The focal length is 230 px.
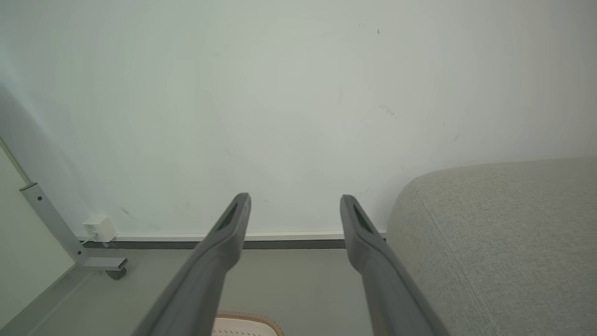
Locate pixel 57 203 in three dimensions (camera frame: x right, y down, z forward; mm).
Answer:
(-971, 71, 867)

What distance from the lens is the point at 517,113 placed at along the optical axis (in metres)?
0.483

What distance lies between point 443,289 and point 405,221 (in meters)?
0.150

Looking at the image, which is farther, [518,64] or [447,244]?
[518,64]

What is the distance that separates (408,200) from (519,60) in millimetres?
381

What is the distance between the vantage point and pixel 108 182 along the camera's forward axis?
0.772 meters

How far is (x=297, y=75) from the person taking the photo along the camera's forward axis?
1.707 ft

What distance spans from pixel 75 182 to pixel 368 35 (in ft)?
3.476

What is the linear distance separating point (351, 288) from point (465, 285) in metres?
0.418

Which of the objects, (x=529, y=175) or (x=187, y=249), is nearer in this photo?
(x=529, y=175)

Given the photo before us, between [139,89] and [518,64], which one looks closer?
[518,64]

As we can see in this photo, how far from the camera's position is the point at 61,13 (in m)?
0.520

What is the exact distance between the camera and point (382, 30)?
0.453 metres

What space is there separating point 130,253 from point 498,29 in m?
1.317

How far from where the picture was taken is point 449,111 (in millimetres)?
506

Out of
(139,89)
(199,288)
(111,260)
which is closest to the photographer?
(199,288)

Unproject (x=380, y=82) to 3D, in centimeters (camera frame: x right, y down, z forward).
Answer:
(18.5, -23.0, 50.2)

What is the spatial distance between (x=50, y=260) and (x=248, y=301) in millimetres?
664

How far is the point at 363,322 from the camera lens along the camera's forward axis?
0.540 meters

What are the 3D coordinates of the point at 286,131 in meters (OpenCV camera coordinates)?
(-0.029, -0.141, 0.589)

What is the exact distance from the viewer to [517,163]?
39.3cm

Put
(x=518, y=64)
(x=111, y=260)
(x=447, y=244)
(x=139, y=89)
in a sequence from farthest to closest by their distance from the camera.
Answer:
(x=111, y=260) → (x=139, y=89) → (x=518, y=64) → (x=447, y=244)

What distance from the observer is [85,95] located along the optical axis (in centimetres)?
62.4
